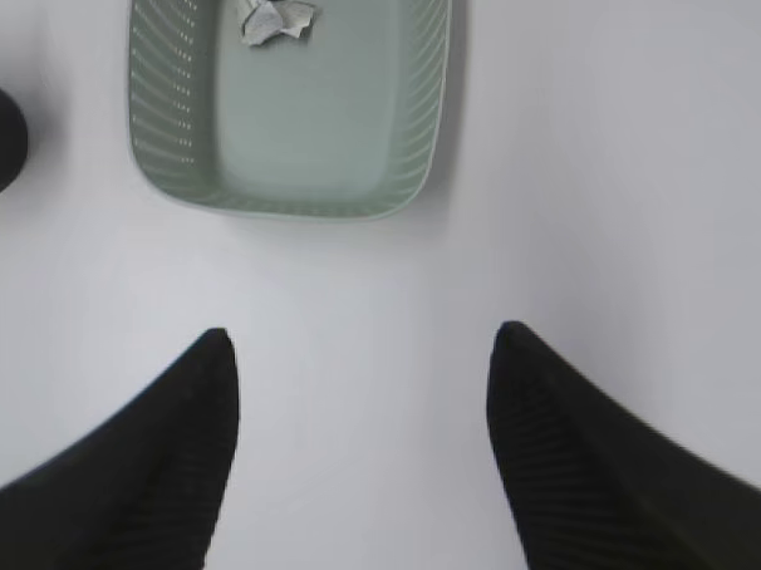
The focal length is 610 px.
The gap between the jaw tips and the basket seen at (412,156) is about 231 mm.
